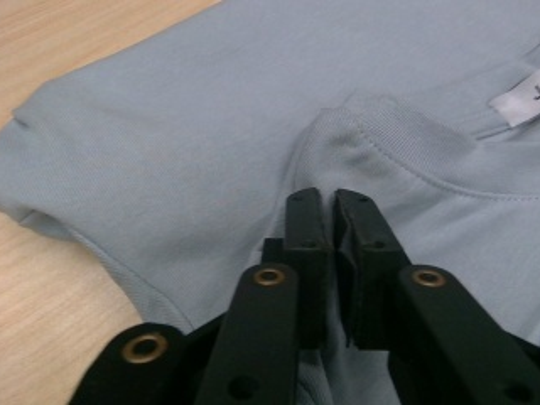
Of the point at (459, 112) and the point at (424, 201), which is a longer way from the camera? the point at (459, 112)
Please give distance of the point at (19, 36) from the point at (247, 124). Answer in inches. about 4.7 inches
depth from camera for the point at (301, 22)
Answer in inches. about 6.3 inches
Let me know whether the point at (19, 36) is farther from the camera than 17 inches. no
